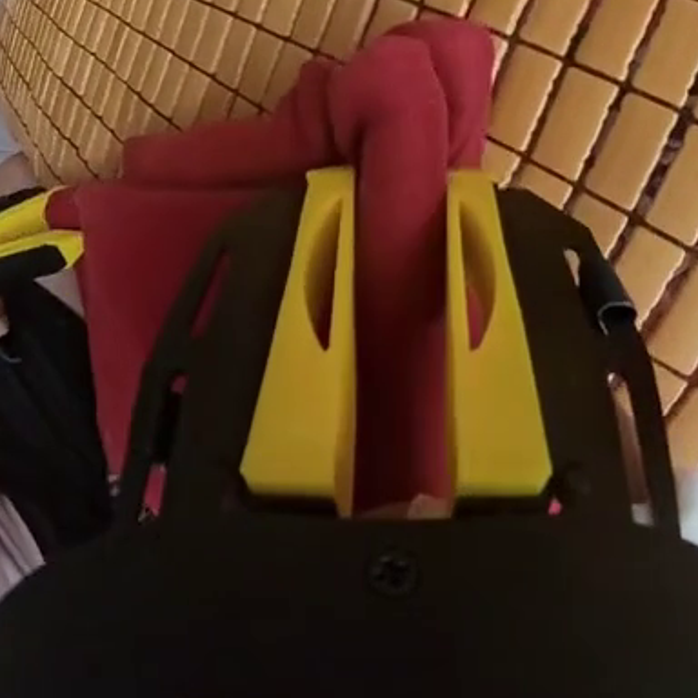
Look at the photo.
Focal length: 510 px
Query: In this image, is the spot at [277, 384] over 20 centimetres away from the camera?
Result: No.
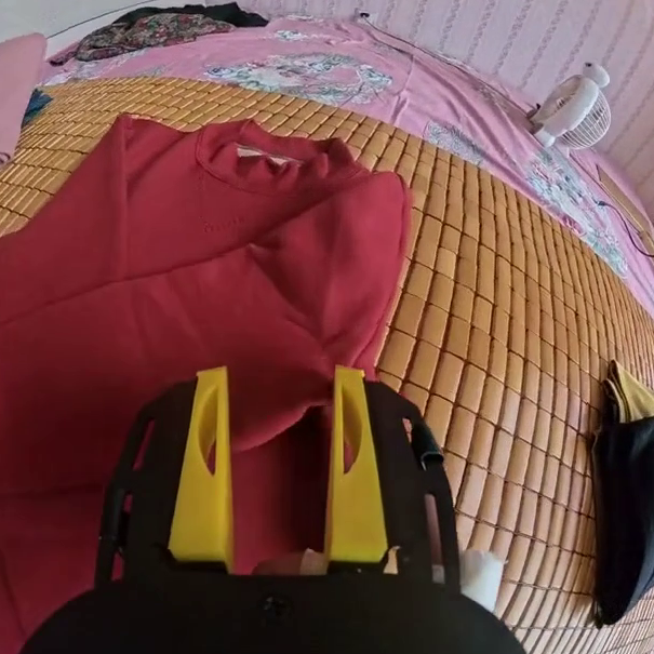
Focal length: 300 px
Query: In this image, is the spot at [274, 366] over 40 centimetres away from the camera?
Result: No.
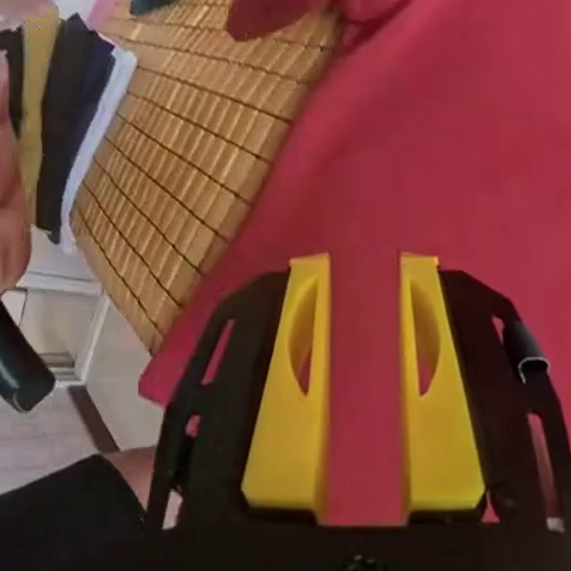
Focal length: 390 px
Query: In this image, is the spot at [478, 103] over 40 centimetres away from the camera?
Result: No.
